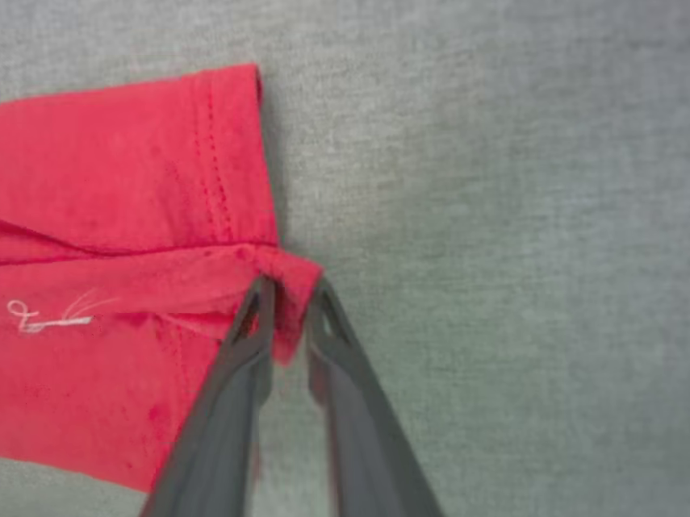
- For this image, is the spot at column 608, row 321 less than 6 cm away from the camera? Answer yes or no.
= No
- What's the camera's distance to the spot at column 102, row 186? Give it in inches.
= 4.1
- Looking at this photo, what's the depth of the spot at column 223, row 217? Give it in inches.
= 4.2
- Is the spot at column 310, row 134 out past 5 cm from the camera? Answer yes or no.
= Yes
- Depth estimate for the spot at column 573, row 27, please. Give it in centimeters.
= 10.2
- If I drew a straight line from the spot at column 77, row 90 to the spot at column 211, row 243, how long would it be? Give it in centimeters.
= 6.5
